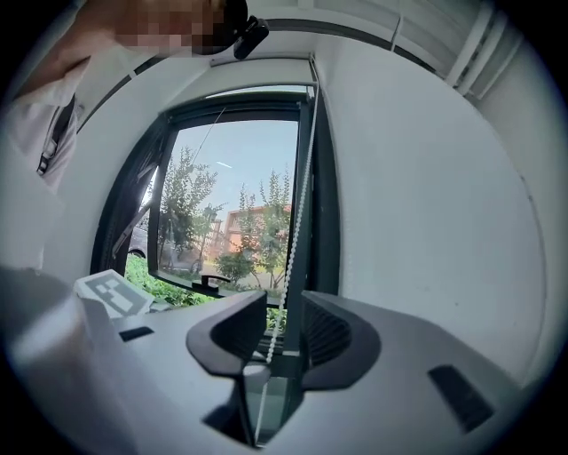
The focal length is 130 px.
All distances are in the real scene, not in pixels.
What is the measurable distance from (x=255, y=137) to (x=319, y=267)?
0.55 m

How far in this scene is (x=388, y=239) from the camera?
106 millimetres

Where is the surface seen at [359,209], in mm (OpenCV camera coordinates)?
(101, -22, 167)

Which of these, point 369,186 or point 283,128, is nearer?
point 369,186

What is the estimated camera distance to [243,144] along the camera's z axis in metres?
0.49

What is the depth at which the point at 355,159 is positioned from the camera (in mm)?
179

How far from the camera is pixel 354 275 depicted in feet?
0.53

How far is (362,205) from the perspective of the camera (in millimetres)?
160

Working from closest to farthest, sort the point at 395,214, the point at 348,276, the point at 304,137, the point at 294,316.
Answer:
the point at 395,214, the point at 348,276, the point at 294,316, the point at 304,137

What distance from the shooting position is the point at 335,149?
0.28 metres

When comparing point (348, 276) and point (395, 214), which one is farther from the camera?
point (348, 276)

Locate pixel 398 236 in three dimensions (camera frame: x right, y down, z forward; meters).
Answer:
(0.096, 0.010, 0.093)

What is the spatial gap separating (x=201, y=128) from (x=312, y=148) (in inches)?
22.71

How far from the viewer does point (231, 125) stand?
50.0 cm

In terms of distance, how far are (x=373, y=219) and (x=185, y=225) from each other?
62.2cm

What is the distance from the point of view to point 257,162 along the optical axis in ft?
1.60

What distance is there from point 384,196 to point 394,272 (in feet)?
0.24

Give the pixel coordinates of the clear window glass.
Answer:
(230, 212)
